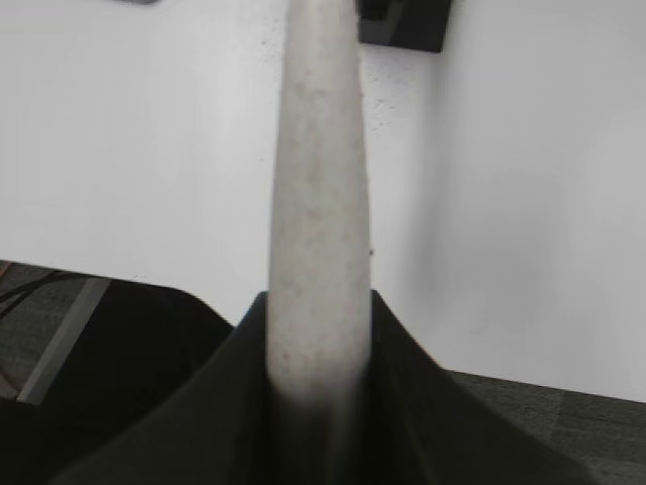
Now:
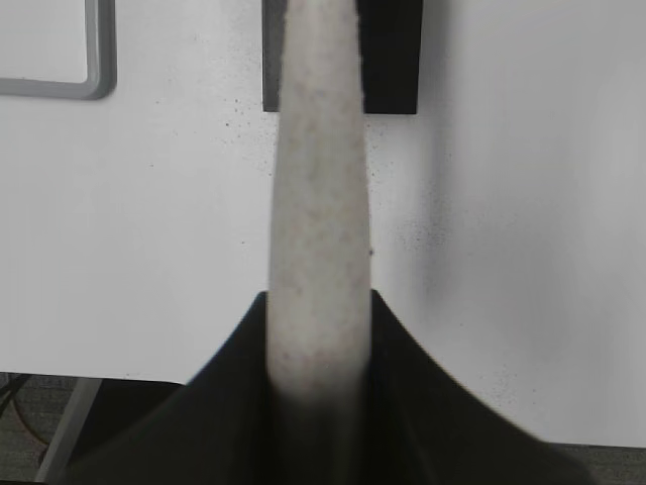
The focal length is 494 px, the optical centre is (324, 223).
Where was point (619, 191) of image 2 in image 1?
[612, 150]
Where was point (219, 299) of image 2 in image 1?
[232, 213]
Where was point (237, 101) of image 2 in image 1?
[273, 24]
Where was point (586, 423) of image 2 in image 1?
[556, 367]
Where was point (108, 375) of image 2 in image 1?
[117, 274]
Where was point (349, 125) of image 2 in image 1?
moved
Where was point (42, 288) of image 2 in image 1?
[66, 183]
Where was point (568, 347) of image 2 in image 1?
[548, 292]
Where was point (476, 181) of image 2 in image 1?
[484, 126]
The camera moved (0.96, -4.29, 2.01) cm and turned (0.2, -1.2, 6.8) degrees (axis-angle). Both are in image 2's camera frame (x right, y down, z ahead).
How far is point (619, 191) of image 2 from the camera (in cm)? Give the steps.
In image 1: (612, 150)
Lens distortion: small
With the camera's turn undone = (612, 150) rotated by (-0.2, 1.2, -6.8) degrees = (615, 116)
Parallax in y = 116 - 191 = -75 px
Pixels from centre = 116 - 223 = -107 px
Depth = (focal length · move down - pixels from centre · move ahead) / parallax = (494 · (-4.29) - (-107) · 2.01) / (-75) = (-2119.26 - (-215.07)) / (-75) = -1904.19 / (-75) = 25.4 cm
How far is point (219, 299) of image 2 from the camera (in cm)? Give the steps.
In image 1: (232, 213)
Lens distortion: small
With the camera's turn undone = (232, 213) rotated by (-0.2, 1.2, -6.8) degrees = (242, 225)
Parallax in y = 225 - 299 = -74 px
Pixels from centre = 225 - 223 = 2 px
Depth = (focal length · move down - pixels from centre · move ahead) / parallax = (494 · (-4.29) - 2 · 2.01) / (-74) = (-2119.26 - 4.02) / (-74) = -2123.28 / (-74) = 28.7 cm
